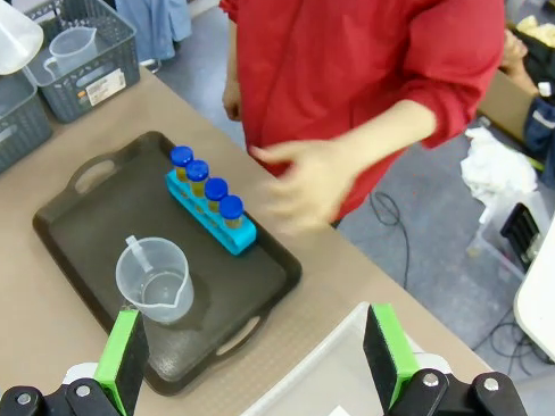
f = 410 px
### Let me know how far beyond point (132, 93) point (463, 155) sits along the viewing direction.
About 112.8cm

### distance camera point (439, 154)
About 192.4cm

### How much distance lies between point (439, 154) and point (132, 93), point to point?
About 157.2cm

### Which is closer: point (423, 338), point (522, 221)?
Point (423, 338)

